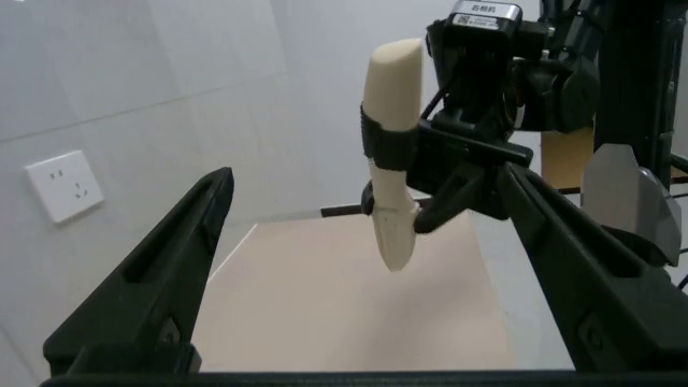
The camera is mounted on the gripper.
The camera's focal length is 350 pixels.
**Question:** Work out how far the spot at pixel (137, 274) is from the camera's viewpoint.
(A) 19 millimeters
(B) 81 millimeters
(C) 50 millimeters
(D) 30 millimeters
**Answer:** (B)

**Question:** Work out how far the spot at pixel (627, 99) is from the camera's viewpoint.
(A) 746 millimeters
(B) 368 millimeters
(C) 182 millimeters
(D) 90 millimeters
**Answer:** (B)

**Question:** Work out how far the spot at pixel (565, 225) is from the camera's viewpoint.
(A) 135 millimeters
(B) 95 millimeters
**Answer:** (B)

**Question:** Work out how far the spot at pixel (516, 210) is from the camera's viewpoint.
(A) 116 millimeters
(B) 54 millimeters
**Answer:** (A)

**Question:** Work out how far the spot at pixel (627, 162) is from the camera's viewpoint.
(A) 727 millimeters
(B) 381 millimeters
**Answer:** (B)

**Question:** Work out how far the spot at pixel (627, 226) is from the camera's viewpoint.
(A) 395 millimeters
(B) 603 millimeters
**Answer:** (A)

